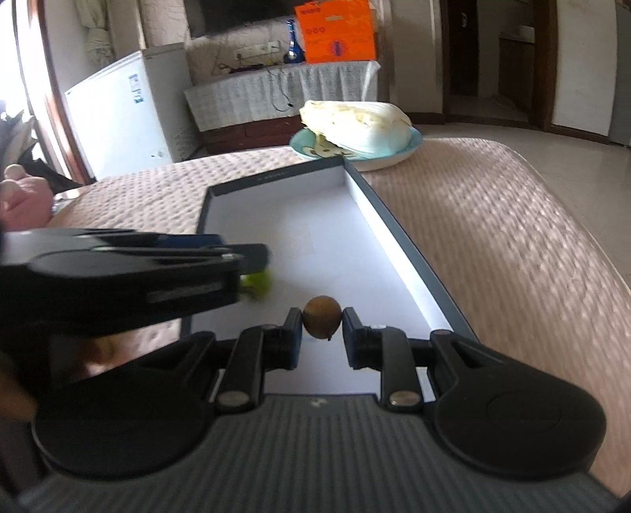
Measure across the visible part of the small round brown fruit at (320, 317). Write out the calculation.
Actual size: about 2.1 cm
Endpoints: (314, 337), (328, 296)
Apparent size = sqrt((328 - 314)^2 + (337 - 296)^2) = 43 px
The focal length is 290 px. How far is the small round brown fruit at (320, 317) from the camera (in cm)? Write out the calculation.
Distance from the camera = focal length * actual size / apparent size = 290 * 2.1 / 43 = 14.2 cm
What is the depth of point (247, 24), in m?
1.60
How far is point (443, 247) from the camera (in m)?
0.26
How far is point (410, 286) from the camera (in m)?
0.23
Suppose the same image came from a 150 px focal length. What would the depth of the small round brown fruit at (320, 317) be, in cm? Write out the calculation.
Distance from the camera = focal length * actual size / apparent size = 150 * 2.1 / 43 = 7.3 cm
